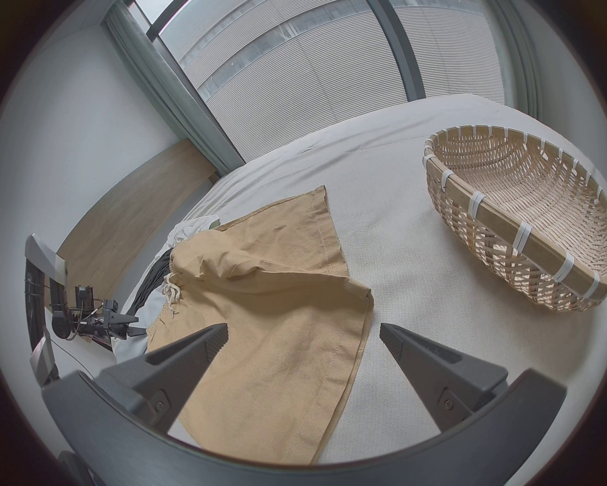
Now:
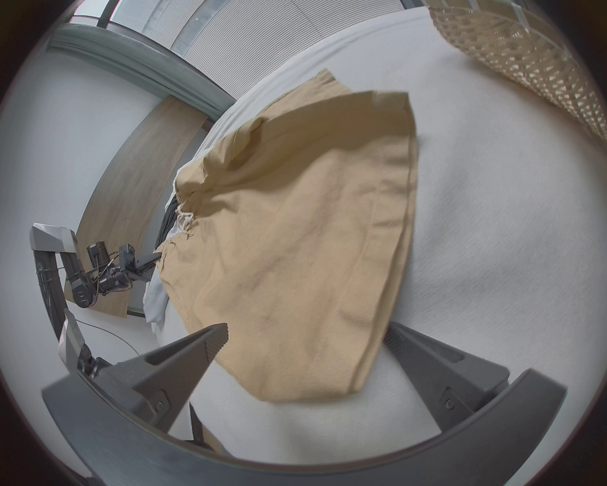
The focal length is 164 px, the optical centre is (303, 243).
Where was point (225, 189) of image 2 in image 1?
[216, 289]
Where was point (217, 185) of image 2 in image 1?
[210, 282]
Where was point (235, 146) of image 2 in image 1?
[232, 272]
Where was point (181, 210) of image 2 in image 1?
[169, 279]
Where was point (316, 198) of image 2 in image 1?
[291, 345]
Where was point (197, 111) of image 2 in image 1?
[207, 162]
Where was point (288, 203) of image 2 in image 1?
[269, 338]
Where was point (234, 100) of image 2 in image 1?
[243, 162]
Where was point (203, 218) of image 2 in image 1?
[192, 304]
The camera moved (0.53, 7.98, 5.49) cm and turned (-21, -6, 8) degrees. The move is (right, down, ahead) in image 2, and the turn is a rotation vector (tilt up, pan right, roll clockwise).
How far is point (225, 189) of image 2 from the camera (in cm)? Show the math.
Match in image 1: (216, 289)
Lens distortion: too large to triangulate
Depth ≈ 22.4 cm
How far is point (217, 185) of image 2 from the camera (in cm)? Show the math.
Match in image 1: (210, 282)
Lens distortion: too large to triangulate
Depth ≈ 22.7 cm
